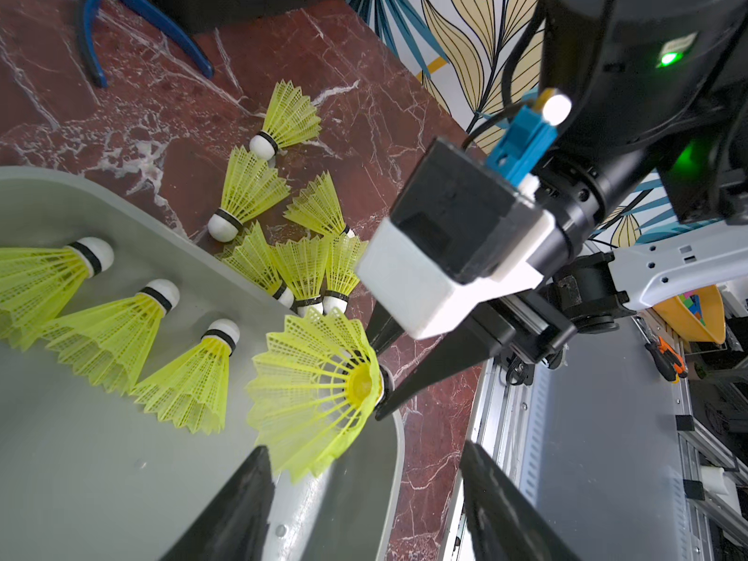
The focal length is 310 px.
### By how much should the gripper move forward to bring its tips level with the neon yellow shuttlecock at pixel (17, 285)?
10.2 centimeters more.

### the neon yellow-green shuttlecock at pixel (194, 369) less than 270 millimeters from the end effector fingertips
yes

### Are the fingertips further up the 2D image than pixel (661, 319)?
No.

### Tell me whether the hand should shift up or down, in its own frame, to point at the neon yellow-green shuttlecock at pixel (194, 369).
Move down.

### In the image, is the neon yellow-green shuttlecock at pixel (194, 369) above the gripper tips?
Yes.

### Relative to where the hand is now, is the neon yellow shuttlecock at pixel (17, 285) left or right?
left

